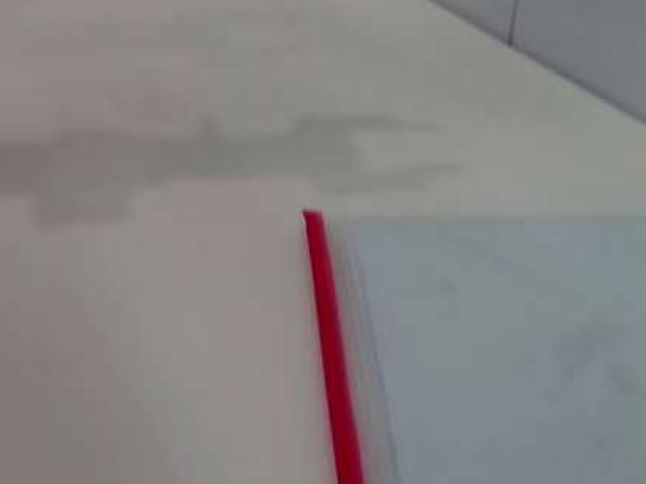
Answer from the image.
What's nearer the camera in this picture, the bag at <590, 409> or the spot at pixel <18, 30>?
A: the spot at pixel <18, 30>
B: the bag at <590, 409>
B
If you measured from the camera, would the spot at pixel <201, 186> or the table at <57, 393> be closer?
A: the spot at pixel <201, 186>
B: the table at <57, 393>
B
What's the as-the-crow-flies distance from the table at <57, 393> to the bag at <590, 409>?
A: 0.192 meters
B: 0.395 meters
A
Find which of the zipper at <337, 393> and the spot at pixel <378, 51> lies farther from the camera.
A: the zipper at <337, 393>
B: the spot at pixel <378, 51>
B
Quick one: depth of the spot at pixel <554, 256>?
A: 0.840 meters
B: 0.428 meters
B
